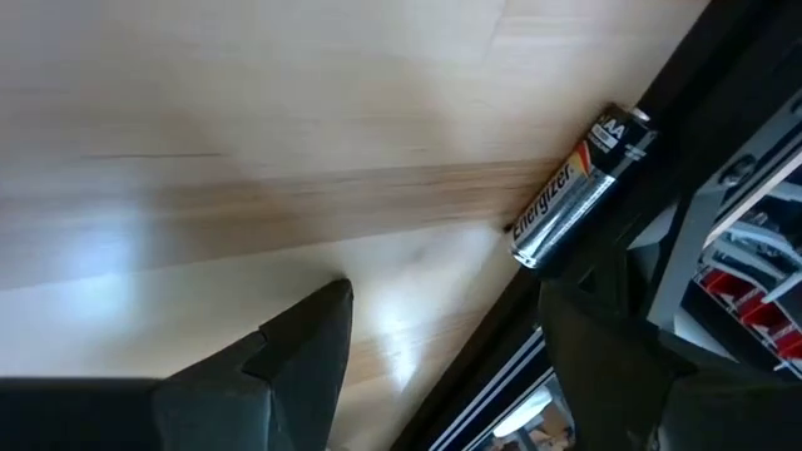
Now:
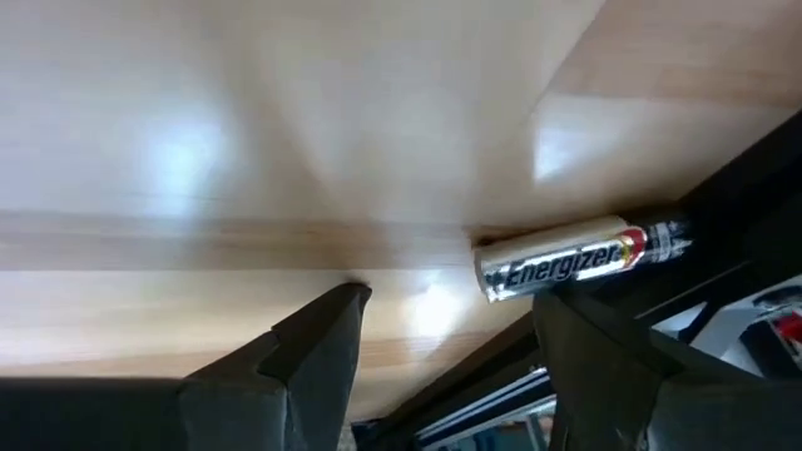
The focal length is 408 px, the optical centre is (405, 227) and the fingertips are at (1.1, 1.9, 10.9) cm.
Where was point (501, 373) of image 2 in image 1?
[499, 351]
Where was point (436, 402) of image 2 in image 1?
[437, 415]
